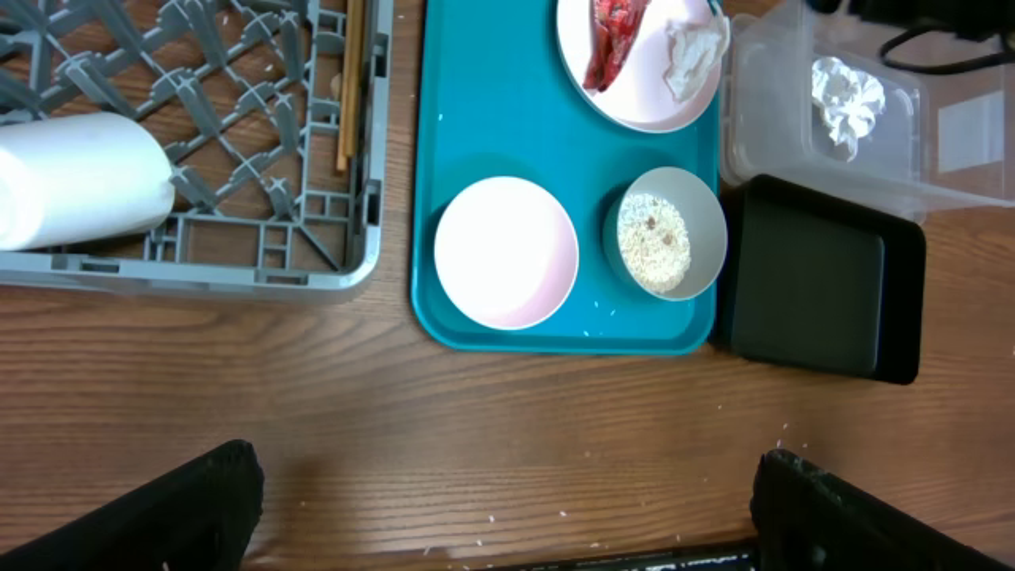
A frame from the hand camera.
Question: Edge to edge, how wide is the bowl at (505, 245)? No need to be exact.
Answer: 0.12 meters

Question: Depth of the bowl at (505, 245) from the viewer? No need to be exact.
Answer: 0.43 meters

